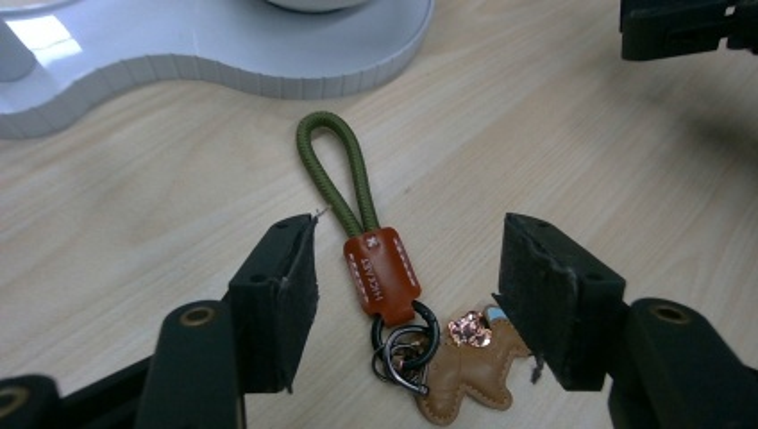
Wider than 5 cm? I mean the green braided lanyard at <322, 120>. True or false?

False

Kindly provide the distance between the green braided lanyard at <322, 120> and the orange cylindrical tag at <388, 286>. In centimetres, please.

9 cm

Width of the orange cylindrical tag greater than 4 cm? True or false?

False

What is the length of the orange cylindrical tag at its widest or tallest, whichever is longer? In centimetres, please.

4 cm

